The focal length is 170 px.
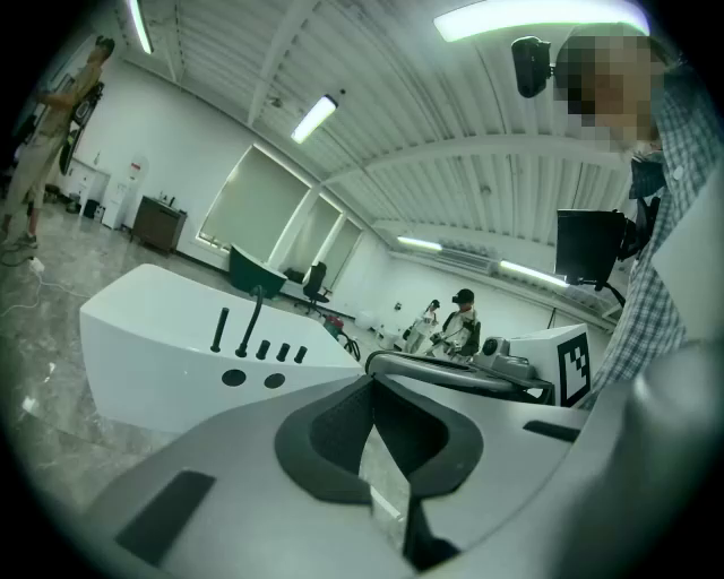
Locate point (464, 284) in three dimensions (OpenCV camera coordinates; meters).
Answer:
(2.362, -0.102, 3.840)

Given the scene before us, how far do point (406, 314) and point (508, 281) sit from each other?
2.686 m

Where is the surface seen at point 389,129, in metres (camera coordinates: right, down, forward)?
(0.273, -1.878, 1.590)

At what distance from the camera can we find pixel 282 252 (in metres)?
3.549

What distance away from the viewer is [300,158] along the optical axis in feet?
9.221

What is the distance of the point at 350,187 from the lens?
339.1cm

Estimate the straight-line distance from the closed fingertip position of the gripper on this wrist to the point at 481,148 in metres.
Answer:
1.962

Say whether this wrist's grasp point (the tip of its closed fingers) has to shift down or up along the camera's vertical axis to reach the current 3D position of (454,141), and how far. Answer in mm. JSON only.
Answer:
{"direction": "up", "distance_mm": 1527}

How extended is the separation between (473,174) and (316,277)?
345.1 cm

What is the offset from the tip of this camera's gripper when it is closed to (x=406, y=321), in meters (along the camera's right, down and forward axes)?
(1.090, 0.855, 4.486)

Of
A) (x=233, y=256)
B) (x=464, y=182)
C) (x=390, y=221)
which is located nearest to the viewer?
(x=464, y=182)

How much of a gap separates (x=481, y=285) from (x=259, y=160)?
5.418 metres

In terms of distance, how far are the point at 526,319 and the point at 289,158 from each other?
5923 mm

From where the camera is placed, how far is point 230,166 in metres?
2.269

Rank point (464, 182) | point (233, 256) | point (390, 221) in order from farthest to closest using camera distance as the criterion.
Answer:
1. point (390, 221)
2. point (233, 256)
3. point (464, 182)

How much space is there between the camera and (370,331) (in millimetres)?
4930

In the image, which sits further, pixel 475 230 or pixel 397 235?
pixel 397 235

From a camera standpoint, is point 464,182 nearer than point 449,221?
Yes

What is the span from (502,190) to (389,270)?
3.967 m

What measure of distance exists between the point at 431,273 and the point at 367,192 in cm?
261.8

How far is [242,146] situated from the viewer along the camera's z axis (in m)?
2.233

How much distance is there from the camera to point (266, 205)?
302.3cm

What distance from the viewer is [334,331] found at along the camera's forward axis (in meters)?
2.612

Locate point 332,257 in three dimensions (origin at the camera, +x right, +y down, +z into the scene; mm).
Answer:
(-901, -822, 4414)

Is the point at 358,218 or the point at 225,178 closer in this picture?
the point at 225,178

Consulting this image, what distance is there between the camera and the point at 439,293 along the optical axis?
13.767 ft

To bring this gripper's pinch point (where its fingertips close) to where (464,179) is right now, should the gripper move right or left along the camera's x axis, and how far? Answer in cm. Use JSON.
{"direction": "right", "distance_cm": 120.3}
